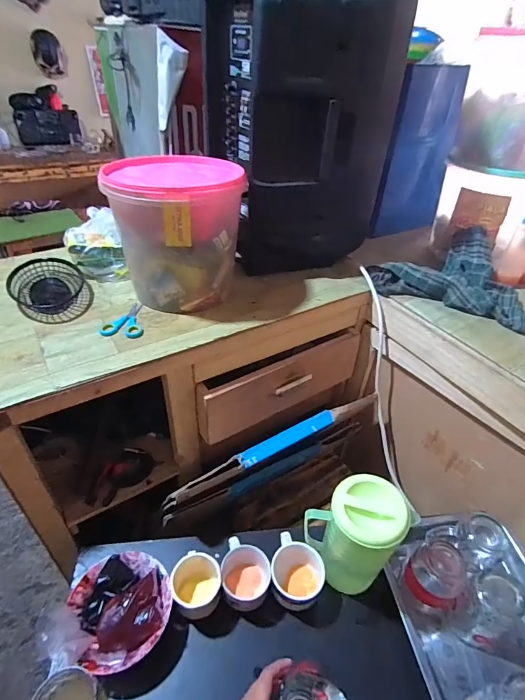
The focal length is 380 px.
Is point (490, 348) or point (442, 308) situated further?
point (442, 308)

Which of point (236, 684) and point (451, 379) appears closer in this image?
point (236, 684)

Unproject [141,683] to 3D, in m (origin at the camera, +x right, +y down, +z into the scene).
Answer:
(-0.177, 0.488, 0.557)

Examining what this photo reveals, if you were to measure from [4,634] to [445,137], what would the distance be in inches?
80.00

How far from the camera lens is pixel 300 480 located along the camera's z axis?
3.120 feet

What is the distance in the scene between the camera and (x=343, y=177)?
2.579 ft

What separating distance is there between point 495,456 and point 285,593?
501 mm

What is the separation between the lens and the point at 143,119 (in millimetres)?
1318

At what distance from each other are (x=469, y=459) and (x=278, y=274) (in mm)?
590

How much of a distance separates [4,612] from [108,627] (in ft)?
3.381

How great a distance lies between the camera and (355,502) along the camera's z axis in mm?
564

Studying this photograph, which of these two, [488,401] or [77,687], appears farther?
[488,401]

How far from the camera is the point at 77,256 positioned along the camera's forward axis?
0.832m

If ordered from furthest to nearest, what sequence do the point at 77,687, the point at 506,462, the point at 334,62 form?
1. the point at 506,462
2. the point at 334,62
3. the point at 77,687

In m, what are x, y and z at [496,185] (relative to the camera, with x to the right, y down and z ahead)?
(0.535, -0.376, 0.871)

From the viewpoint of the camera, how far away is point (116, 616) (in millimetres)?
562

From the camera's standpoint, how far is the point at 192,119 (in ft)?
3.875

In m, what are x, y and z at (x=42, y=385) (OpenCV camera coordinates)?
(-0.342, 0.055, 0.591)

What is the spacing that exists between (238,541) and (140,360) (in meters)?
0.354

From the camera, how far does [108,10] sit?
1.329 metres

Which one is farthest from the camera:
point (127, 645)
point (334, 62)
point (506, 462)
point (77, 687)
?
point (506, 462)

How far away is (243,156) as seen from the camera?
832 mm

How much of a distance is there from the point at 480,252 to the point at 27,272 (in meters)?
1.033
